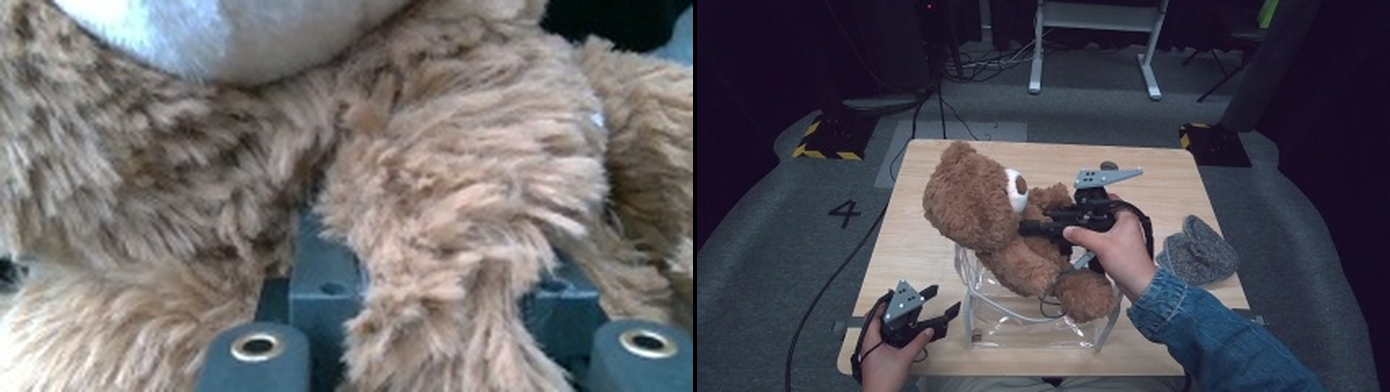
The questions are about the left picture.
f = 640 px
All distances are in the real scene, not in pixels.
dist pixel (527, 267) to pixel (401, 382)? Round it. 2 cm
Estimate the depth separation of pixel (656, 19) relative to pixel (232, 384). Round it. 136 cm
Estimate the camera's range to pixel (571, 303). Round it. 8 cm
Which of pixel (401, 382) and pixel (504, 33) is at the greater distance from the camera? Pixel (504, 33)
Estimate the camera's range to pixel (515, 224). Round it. 8 cm
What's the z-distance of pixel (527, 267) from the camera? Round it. 8 cm
